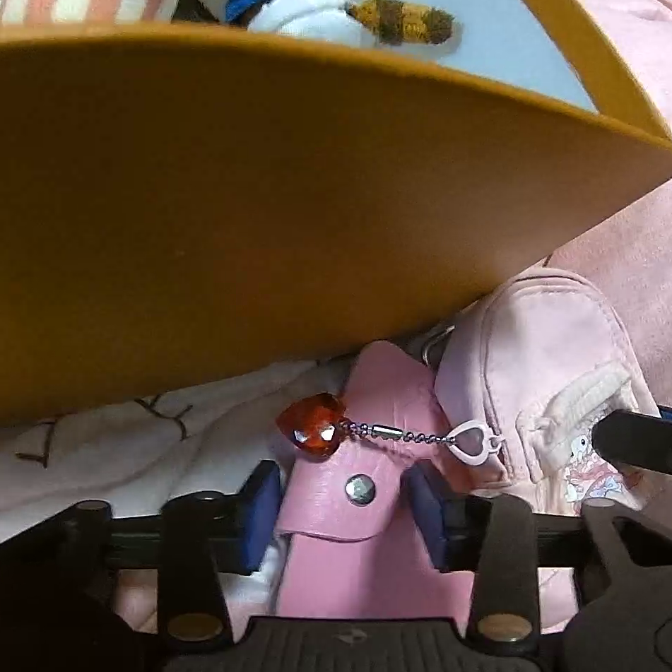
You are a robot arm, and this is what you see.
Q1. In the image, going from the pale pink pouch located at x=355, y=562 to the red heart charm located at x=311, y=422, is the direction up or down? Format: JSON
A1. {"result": "up"}

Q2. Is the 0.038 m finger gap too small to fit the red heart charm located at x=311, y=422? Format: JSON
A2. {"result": false}

